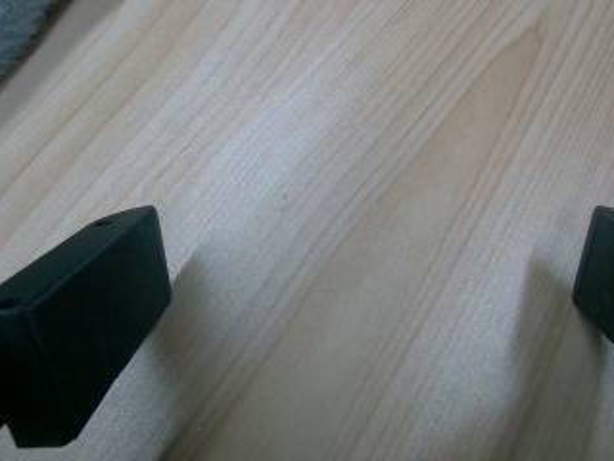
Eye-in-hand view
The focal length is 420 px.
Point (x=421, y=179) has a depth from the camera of 105mm.
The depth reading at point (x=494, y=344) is 89mm.
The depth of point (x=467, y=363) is 88mm.
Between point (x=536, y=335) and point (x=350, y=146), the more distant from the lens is point (x=350, y=146).
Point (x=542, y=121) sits 109mm from the camera.
